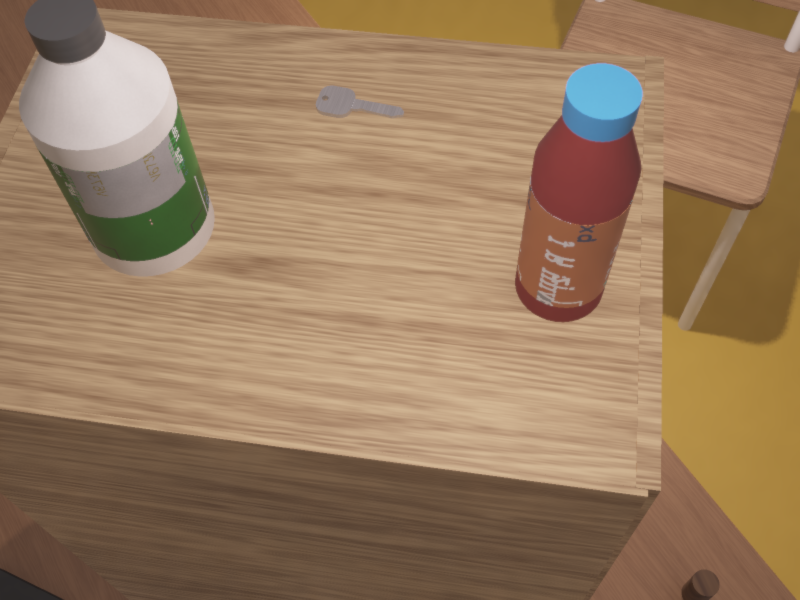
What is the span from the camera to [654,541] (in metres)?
0.975

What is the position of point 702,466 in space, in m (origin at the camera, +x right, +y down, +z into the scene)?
(0.597, 0.329, 1.812)

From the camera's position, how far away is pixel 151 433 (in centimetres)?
45.6

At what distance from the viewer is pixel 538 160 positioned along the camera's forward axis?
1.305ft

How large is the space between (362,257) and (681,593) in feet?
2.082

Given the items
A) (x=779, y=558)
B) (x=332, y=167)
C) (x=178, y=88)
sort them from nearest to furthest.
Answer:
1. (x=332, y=167)
2. (x=178, y=88)
3. (x=779, y=558)

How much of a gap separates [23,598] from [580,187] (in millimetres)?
814

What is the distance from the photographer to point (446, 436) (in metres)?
0.445

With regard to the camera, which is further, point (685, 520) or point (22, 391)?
point (685, 520)

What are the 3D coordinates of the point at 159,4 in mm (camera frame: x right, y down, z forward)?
(-372, -458, 1421)

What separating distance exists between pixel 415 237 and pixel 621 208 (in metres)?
0.138

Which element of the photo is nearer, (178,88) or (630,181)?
(630,181)

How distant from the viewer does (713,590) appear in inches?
35.54

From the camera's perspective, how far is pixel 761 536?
1.738 metres

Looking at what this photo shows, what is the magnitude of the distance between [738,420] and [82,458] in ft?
5.285

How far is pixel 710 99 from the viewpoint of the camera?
1.694 m

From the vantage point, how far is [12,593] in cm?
95.3
